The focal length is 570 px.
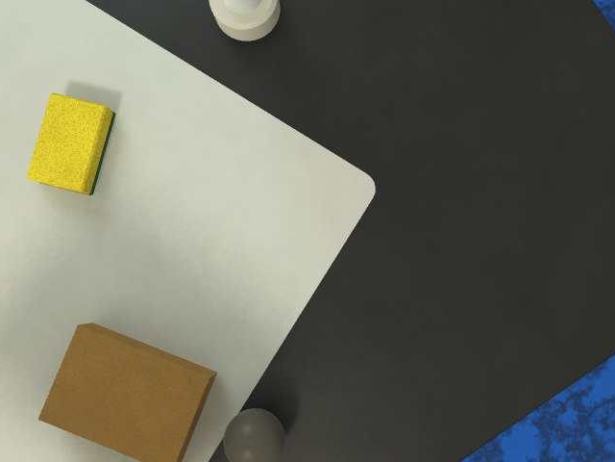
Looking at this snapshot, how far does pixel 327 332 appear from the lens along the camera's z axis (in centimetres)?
56.7

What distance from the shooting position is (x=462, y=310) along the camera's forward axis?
0.56 m

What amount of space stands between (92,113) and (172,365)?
10.13 inches

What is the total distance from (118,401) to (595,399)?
116.1 cm

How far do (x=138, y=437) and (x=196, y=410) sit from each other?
58mm

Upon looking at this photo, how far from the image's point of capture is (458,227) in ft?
1.87

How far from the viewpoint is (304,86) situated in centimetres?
59.0

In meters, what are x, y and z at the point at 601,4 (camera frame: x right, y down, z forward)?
(0.728, -0.562, 1.380)

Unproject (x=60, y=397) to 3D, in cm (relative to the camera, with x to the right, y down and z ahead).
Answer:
(-22.8, 15.3, 53.7)

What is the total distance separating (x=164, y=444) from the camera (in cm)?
52.9

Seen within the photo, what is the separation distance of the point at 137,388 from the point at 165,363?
0.03 meters

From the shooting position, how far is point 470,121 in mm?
579

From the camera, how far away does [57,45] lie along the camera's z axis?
605 millimetres

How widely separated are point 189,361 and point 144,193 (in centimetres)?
17.4

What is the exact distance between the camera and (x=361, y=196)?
22.67 inches

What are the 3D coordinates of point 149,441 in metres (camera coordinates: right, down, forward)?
(-0.145, 0.193, 0.530)

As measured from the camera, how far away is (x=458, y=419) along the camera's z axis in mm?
553

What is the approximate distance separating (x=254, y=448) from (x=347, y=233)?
0.22 meters
